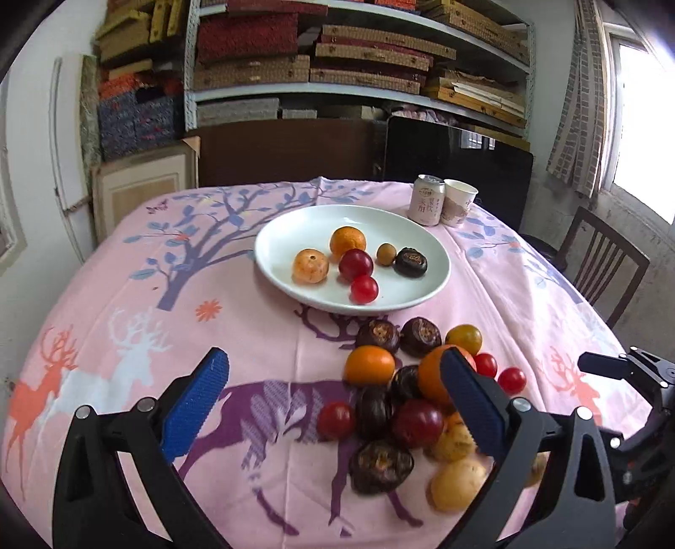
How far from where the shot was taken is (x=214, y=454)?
0.145 meters

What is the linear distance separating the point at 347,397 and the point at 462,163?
1.279 m

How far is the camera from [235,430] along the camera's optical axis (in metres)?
0.165

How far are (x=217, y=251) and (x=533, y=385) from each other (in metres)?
0.439

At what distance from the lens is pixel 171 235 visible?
1.278ft

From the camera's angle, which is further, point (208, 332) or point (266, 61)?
point (266, 61)

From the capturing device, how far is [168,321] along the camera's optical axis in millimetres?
241

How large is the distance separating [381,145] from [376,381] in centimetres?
116.4

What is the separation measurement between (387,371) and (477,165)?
131.7 cm

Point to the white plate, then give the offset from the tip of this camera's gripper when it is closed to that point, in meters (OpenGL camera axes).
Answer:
(434, 269), offset (0.132, 0.046, -0.193)

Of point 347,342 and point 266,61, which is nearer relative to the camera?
point 347,342

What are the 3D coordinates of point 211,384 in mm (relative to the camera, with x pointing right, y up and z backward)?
(-49, -43, -90)

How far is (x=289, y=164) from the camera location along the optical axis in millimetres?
1084

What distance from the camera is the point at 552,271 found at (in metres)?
0.354

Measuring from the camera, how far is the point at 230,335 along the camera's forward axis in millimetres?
239

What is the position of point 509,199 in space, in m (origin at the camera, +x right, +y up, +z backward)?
(1.022, 0.455, -1.210)

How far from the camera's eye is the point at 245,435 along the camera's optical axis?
16.3 centimetres

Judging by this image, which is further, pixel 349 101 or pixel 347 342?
pixel 349 101
